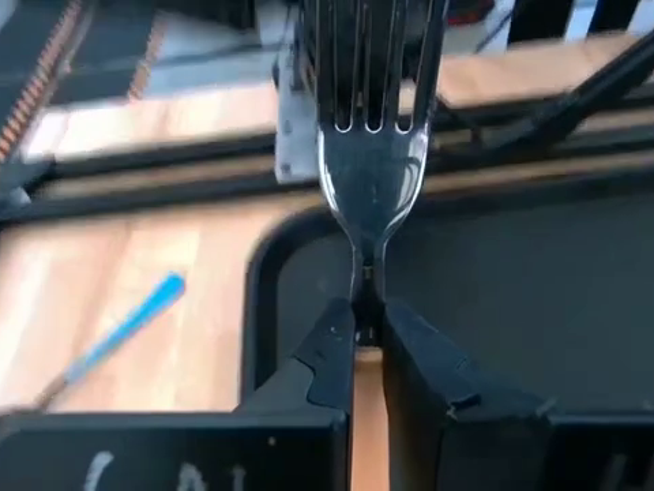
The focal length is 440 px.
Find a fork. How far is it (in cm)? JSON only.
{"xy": [372, 152], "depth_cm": 10.3}
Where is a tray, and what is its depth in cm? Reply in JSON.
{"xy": [585, 277], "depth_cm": 30.4}
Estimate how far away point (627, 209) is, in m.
0.329
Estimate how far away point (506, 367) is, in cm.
27.8
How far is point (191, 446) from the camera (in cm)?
3.5
